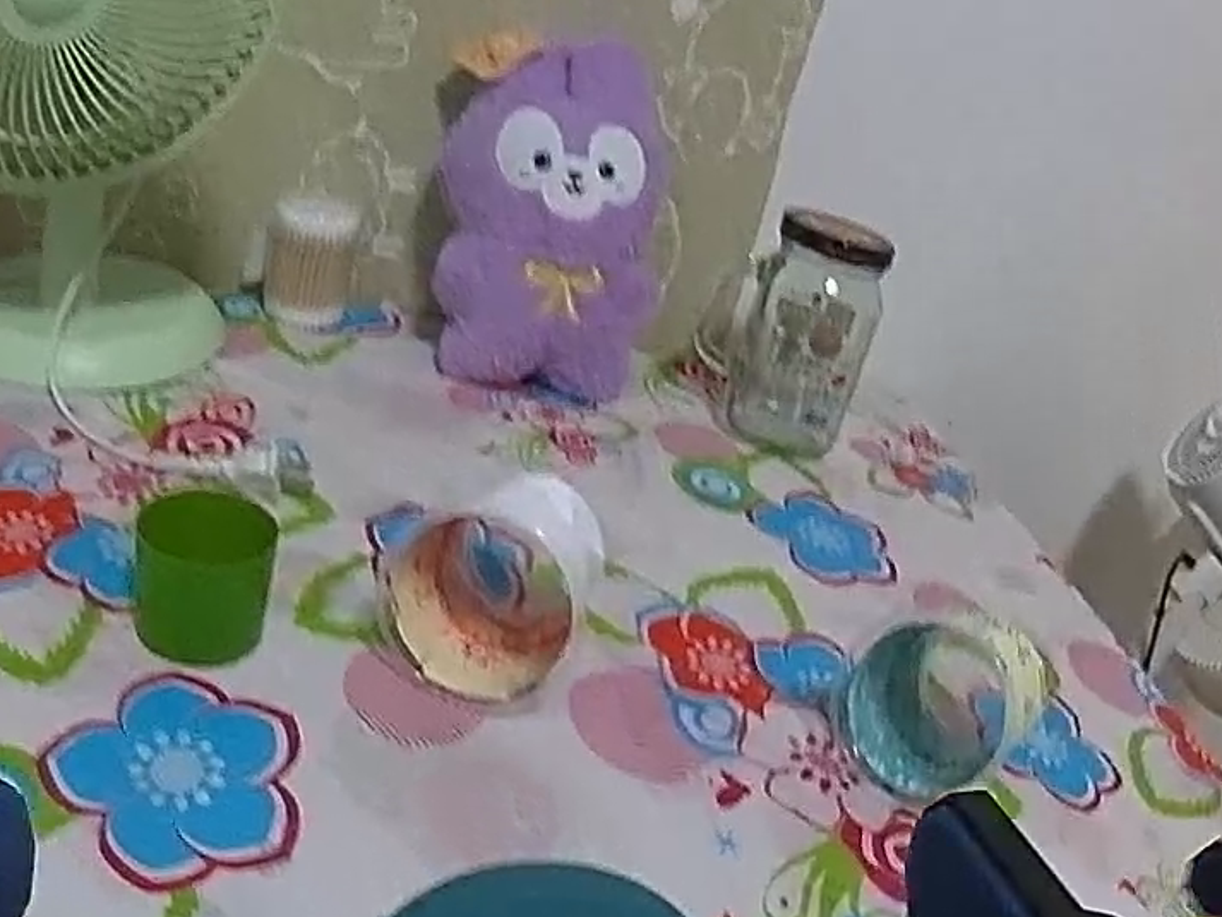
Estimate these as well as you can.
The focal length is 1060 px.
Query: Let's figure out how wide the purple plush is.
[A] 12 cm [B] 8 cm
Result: A
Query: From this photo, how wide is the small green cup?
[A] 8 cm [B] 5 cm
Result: B
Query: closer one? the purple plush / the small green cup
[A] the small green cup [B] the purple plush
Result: A
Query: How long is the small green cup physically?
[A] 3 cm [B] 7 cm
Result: B
